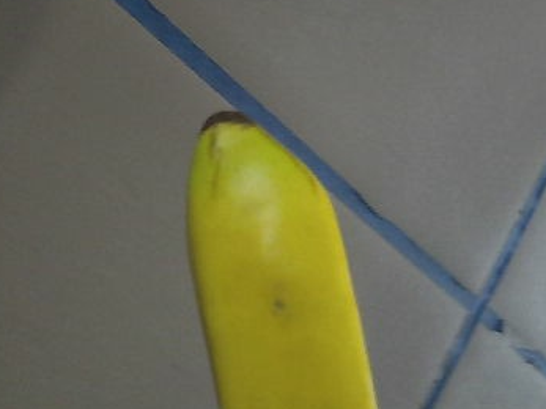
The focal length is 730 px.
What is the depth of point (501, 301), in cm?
42.6
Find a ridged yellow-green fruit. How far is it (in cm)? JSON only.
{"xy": [276, 293], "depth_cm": 14.5}
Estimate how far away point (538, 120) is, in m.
0.432
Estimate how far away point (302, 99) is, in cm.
35.0
